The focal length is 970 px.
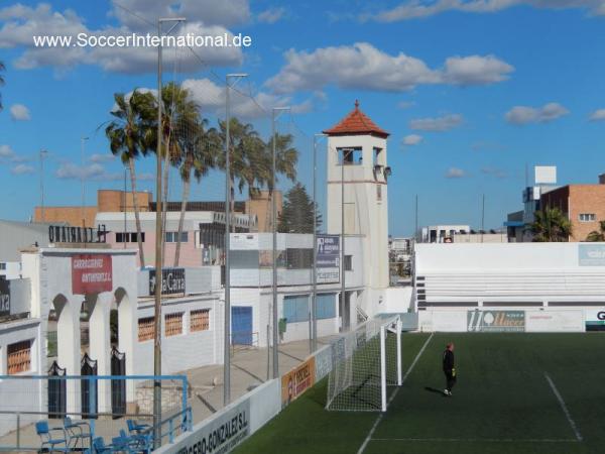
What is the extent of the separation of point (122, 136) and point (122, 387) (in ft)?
70.4

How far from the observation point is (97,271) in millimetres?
28141

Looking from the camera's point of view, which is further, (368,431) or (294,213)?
(294,213)

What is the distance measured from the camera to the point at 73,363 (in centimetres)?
2667

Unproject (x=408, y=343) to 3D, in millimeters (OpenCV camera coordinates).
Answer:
(5918, 6478, 54000)

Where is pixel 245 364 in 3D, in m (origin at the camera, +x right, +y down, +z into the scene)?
(-2.42, 5.84, 41.19)

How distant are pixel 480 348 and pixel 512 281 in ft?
78.6

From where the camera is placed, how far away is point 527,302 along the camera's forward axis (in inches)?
2830

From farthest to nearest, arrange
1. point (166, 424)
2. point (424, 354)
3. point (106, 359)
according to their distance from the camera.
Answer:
1. point (424, 354)
2. point (106, 359)
3. point (166, 424)

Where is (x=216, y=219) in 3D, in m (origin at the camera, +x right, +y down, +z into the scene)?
(-3.56, -0.31, 40.03)

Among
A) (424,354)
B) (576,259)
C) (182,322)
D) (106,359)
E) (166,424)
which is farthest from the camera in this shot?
(576,259)

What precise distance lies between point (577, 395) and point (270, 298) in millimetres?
22240

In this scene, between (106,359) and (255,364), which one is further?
(255,364)

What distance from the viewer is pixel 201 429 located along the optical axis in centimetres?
1944

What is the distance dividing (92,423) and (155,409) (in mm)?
1338

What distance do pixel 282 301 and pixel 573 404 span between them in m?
25.7

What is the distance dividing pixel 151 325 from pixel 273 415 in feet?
30.7

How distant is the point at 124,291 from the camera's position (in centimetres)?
3055

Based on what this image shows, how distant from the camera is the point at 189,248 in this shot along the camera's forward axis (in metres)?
62.7

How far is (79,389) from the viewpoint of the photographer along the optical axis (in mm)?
26203

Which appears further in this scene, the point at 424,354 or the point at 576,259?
the point at 576,259

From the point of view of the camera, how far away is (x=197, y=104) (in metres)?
24.7

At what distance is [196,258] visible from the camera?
60.4 m
